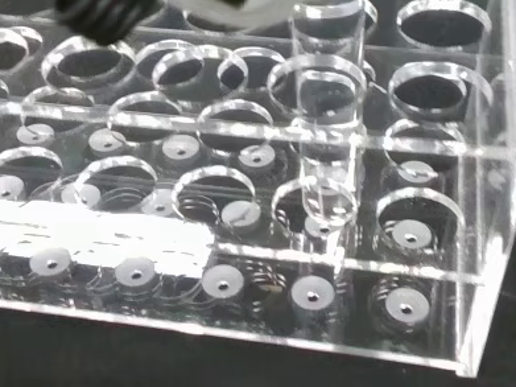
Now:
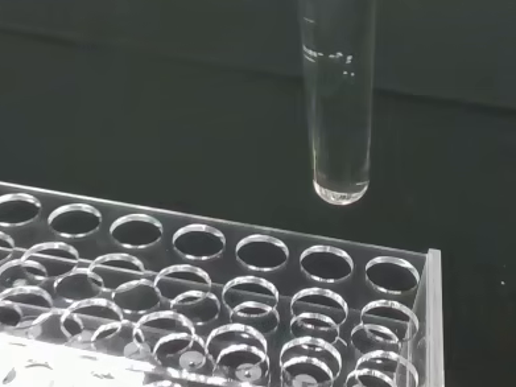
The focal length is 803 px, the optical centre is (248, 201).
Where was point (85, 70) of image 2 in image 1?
out of view
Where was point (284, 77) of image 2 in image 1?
out of view
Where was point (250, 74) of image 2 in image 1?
out of view
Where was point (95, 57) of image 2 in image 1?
out of view
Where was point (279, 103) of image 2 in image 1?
out of view
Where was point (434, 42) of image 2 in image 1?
out of view
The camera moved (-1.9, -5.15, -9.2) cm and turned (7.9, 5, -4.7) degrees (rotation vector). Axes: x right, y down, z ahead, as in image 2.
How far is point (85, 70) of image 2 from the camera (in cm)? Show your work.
Match in image 1: out of view, so can't triangulate
Depth by eye ~ 54.4 cm
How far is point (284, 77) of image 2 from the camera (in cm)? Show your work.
Match in image 1: out of view, so can't triangulate
Depth by eye ~ 56.3 cm
